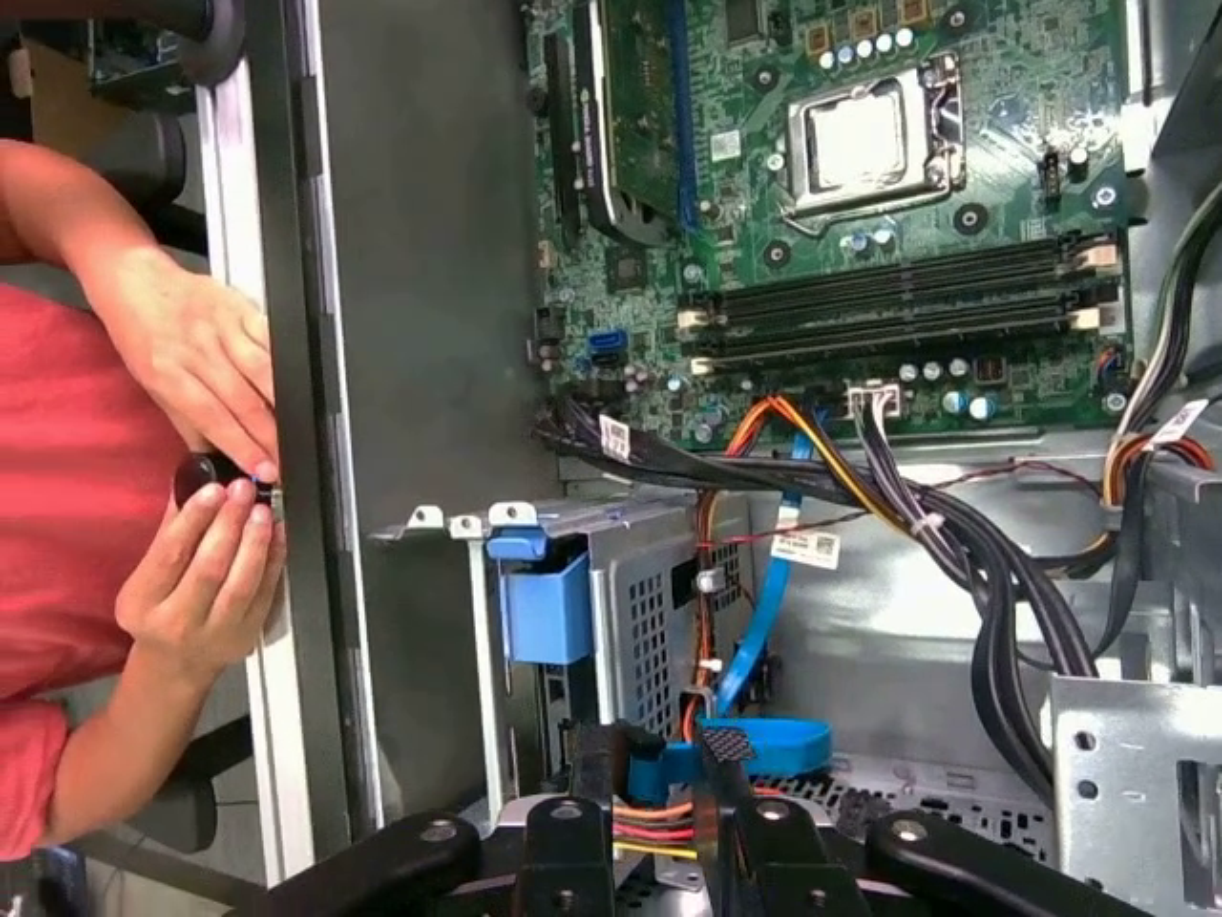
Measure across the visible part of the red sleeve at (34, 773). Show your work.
True size: about 11.1 cm
Endpoints: (34, 702), (34, 847)
Size in pixels = 847 - 702 = 145 px
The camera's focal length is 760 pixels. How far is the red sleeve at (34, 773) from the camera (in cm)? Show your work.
Distance from the camera = focal length * true size / size in pixels = 760 * 11.1 / 145 = 58.2 cm
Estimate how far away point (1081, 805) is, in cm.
15.3
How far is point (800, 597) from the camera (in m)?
0.345
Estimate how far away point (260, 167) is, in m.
0.246
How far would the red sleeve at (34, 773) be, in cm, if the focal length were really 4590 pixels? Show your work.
Distance from the camera = focal length * true size / size in pixels = 4590 * 11.1 / 145 = 351.4 cm
